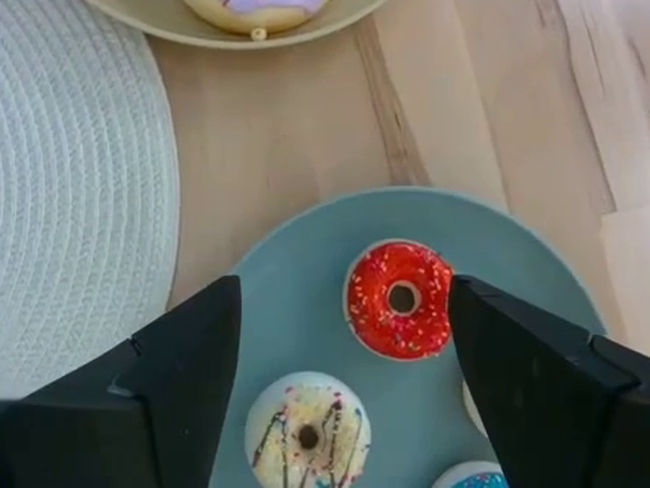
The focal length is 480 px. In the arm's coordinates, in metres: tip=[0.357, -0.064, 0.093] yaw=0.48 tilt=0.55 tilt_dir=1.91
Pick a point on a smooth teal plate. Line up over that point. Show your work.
Smooth teal plate: pixel (299, 289)
Spot straight below the gripper: (315, 307)
Offset right in the image ≈ -0.007 m
Offset up in the image ≈ 0.007 m
Image right, in the arm's axes = (cos(yaw), sin(yaw)) = (cos(0.48), sin(0.48)) = (0.887, 0.462)
Image up, in the arm's axes = (-sin(yaw), cos(yaw)) = (-0.462, 0.887)
Move = offset right × image right + offset up × image up = -0.007 × (0.887, 0.462) + 0.007 × (-0.462, 0.887) = (-0.009, 0.003) m
Target = tip + move = (0.357, -0.064) + (-0.009, 0.003) = (0.348, -0.061) m
Length of the move = √((-0.009)² + 0.003²) = 0.009 m
Already lined up (within 0.02 m)? 0.009 < 0.02, so yes
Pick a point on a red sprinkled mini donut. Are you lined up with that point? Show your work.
Red sprinkled mini donut: pixel (401, 300)
Spot straight below the gripper: (315, 307)
Offset right in the image ≈ 0.034 m
Offset up in the image ≈ 0.003 m
Image right, in the arm's axes = (cos(yaw), sin(yaw)) = (cos(0.48), sin(0.48)) = (0.887, 0.462)
Image up, in the arm's axes = (-sin(yaw), cos(yaw)) = (-0.462, 0.887)
Move = offset right × image right + offset up × image up = 0.034 × (0.887, 0.462) + 0.003 × (-0.462, 0.887) = (0.029, 0.018) m
Target = tip + move = (0.357, -0.064) + (0.029, 0.018) = (0.386, -0.046) m
Length of the move = √(0.029² + 0.018²) = 0.034 m
Lined up (within 0.02 m)? 0.034 ≥ 0.02, so no
